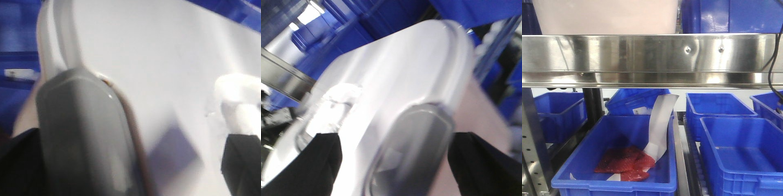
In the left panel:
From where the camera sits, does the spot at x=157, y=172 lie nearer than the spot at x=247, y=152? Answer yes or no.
No.
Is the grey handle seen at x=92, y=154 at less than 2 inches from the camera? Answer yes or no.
No.
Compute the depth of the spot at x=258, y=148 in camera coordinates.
3.9 inches.
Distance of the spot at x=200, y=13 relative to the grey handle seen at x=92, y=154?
6.8 inches.
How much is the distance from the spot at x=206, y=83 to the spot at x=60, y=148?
4.5 inches.
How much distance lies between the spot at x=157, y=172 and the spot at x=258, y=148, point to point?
1.7 inches.
